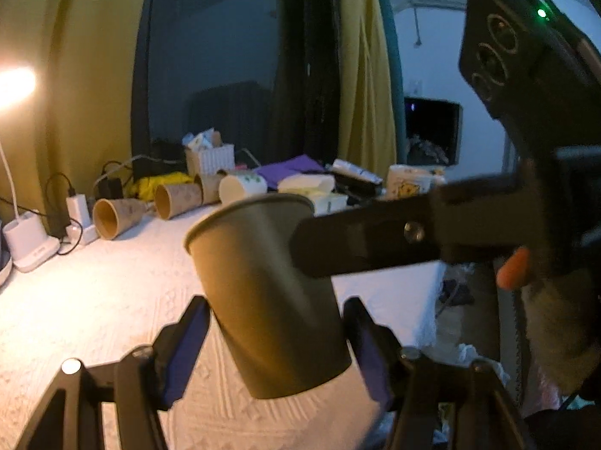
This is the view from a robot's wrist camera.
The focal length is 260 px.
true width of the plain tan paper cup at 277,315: 2.0in
